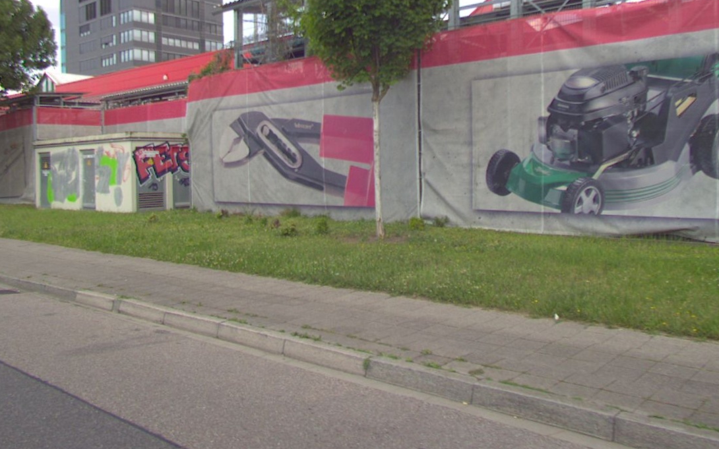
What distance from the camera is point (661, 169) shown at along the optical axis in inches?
433

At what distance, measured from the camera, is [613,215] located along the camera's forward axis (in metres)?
11.5

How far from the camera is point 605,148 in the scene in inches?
456

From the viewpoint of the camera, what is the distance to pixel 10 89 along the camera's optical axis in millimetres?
25668

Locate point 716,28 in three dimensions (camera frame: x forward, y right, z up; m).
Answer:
(10.22, 5.54, 2.97)

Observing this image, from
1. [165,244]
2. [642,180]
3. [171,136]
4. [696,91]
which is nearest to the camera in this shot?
[696,91]

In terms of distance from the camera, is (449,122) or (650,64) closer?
(650,64)

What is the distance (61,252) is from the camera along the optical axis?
13.6 m

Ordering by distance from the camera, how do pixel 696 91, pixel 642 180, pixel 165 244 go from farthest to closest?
pixel 165 244 → pixel 642 180 → pixel 696 91

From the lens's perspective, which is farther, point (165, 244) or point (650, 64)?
point (165, 244)

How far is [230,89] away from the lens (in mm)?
18045

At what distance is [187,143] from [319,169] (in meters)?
9.29

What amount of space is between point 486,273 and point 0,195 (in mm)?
27772

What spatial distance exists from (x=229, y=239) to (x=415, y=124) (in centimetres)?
458

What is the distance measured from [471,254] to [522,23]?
15.7 ft

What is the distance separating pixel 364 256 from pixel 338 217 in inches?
227

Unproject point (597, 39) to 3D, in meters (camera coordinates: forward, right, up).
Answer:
(11.34, 4.14, 3.13)

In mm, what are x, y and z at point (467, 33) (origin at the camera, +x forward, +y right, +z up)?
(13078, 2173, 3734)

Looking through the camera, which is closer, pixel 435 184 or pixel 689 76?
pixel 689 76

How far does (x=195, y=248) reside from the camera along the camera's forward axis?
12.2 meters

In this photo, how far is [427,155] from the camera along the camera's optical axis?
551 inches

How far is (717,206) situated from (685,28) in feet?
9.18

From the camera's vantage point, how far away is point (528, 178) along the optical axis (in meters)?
12.5
